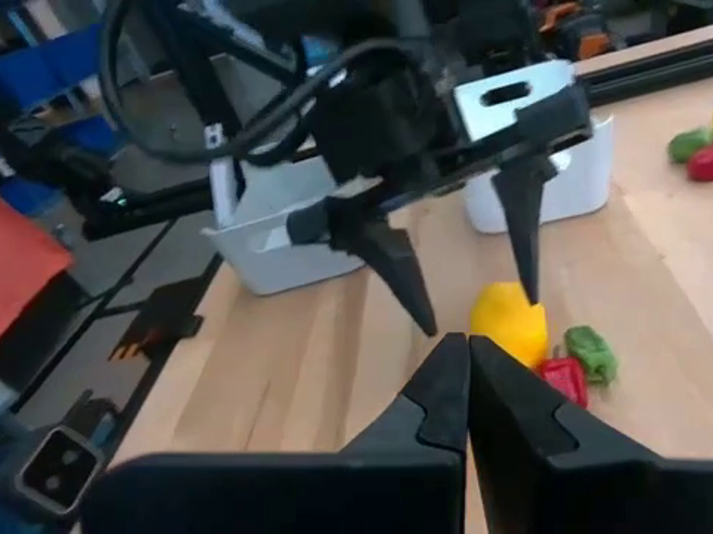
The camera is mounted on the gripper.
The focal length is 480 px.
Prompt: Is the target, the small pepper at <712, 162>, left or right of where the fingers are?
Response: right

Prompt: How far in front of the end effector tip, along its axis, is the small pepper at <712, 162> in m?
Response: 0.313m

